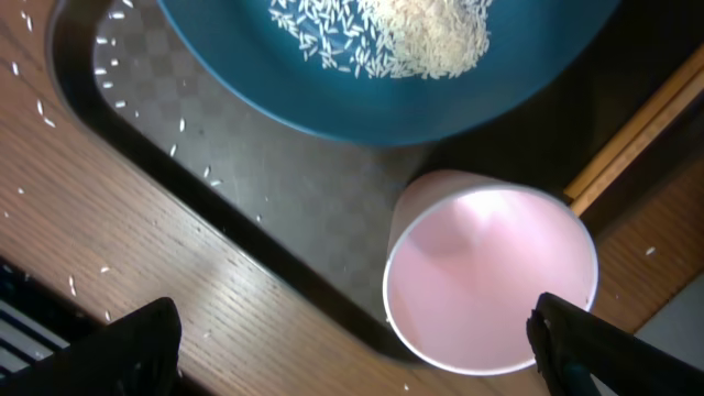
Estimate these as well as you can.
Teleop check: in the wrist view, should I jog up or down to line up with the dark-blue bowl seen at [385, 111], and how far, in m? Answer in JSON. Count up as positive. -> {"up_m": 0.035}
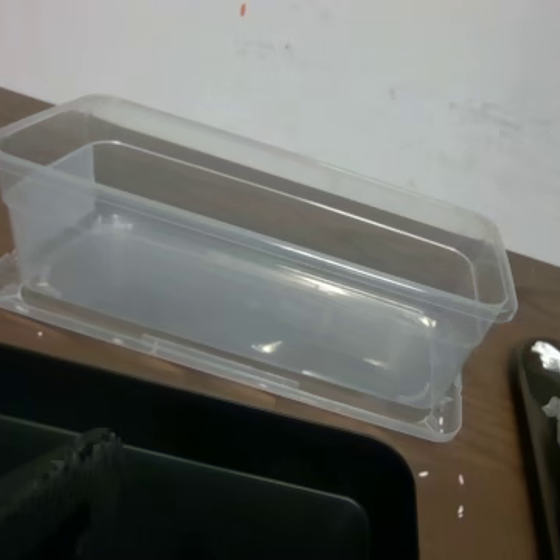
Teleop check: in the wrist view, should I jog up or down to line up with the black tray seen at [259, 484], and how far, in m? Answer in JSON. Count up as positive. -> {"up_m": -0.140}
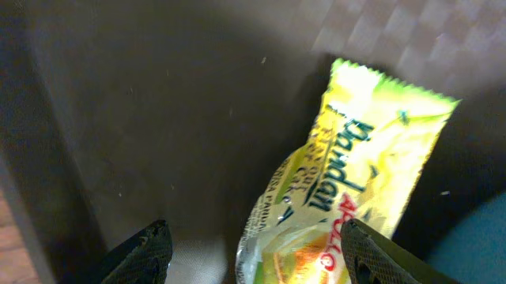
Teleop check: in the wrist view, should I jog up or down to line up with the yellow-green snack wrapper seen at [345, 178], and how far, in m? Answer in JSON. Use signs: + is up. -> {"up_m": 0.018}
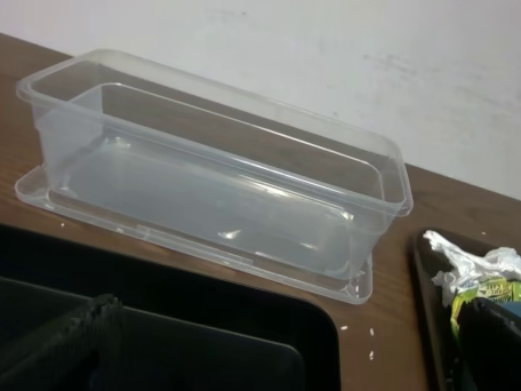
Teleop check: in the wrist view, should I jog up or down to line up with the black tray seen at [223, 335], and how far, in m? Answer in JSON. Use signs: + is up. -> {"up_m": -0.140}
